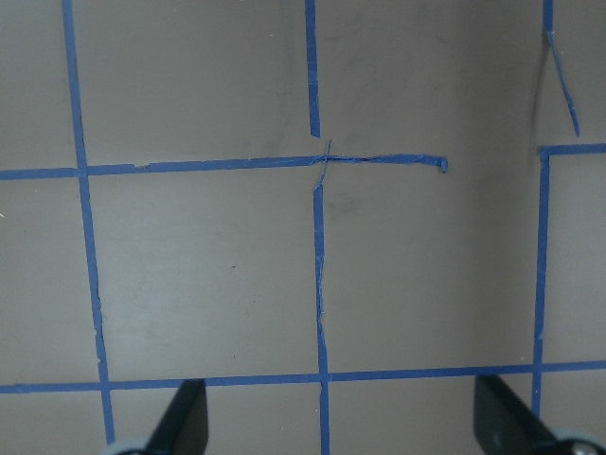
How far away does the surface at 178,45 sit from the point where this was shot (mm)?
The surface at 178,45 lies at roughly 441 mm from the camera.

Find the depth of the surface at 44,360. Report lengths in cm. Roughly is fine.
The surface at 44,360 is at a depth of 49 cm.

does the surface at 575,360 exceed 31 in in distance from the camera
no

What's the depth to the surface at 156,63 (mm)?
From where the picture was taken, the surface at 156,63 is about 444 mm away.

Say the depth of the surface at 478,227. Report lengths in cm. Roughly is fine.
The z-distance from the camera to the surface at 478,227 is 47 cm.

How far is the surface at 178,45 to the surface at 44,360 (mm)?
The distance separating the surface at 178,45 and the surface at 44,360 is roughly 373 mm.

